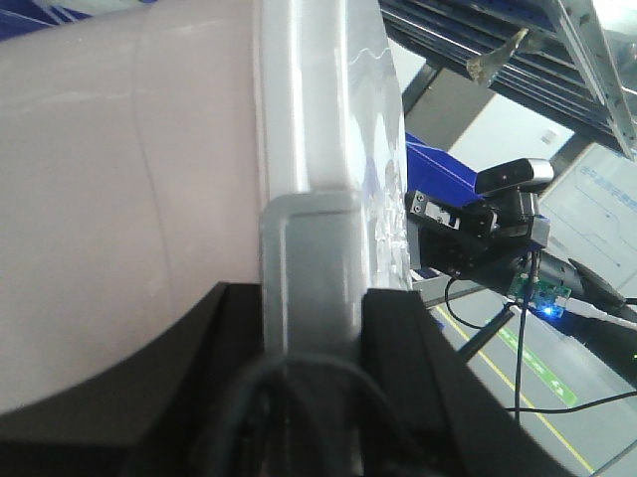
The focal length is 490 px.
Find the depth of the white bin at x=119, y=199. [inches] Digits only.
Answer:
5.2
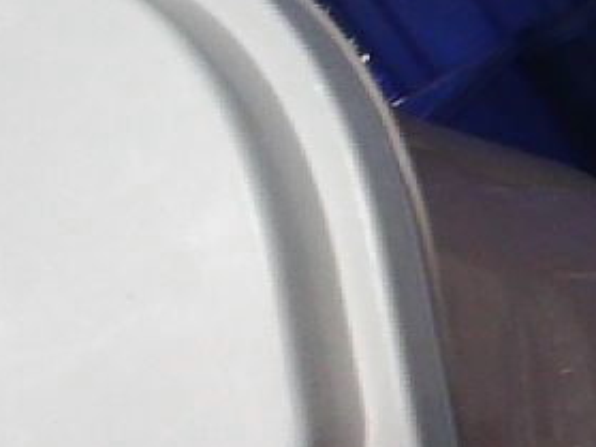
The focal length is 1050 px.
Find the depth of the flat white lid at x=3, y=253. [inches] Digits only.
Answer:
5.6
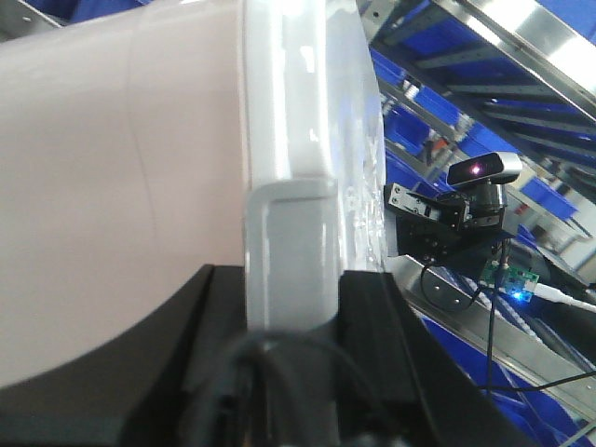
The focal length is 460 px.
Find the depth of the white bin at x=122, y=186. [inches] Digits only.
Answer:
5.8
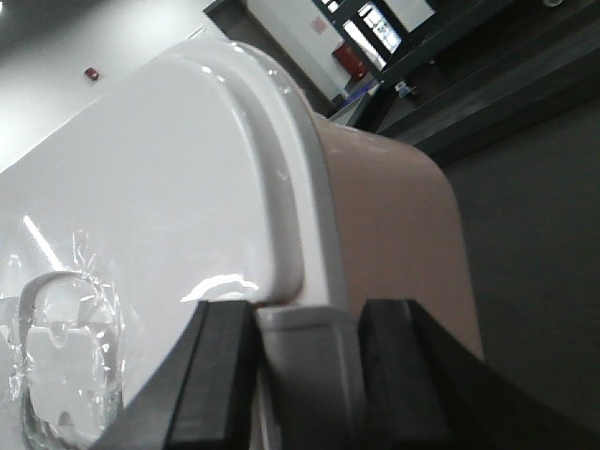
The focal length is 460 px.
Find the depth of point x=350, y=303. [inches] Digits only.
Answer:
4.9
